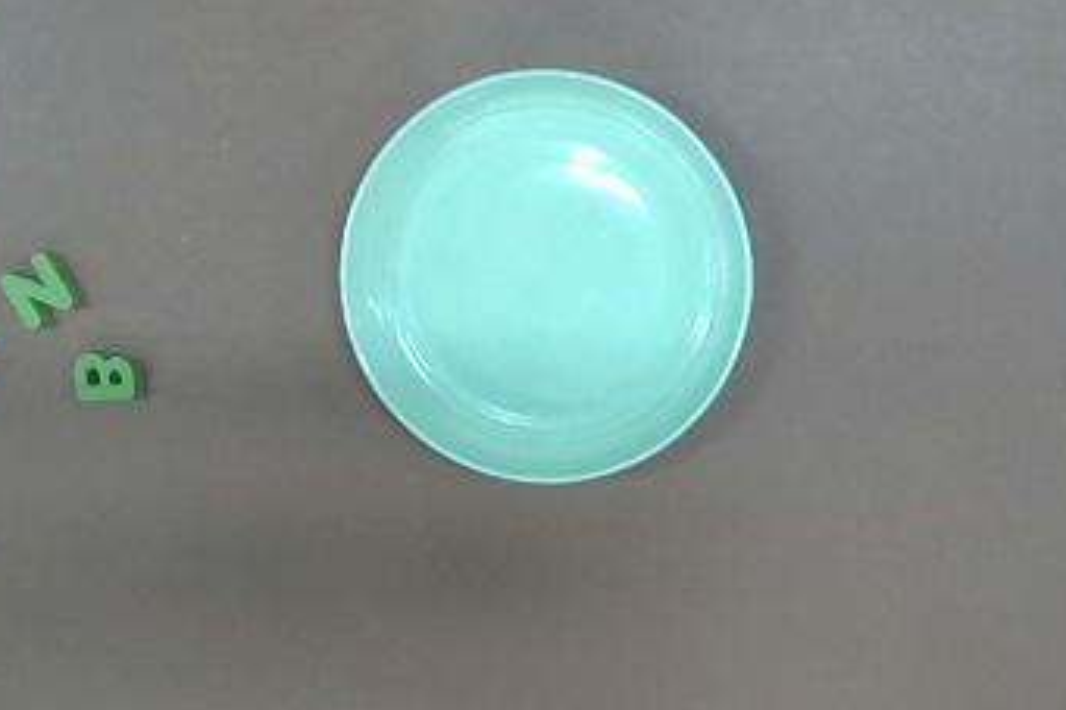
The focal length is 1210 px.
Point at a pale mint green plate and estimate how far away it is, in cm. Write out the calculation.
Location: (548, 248)
Opposite edges: (547, 73), (547, 483)
Apparent span = 483 − 73 = 410 px
Actual span ≈ 19.7 cm
Depth = focal length × actual span ÷ apparent span = 1210 × 19.7 ÷ 410 = 58.1 cm
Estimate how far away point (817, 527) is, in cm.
62.0
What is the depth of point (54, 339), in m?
0.623
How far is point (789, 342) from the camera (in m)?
0.606
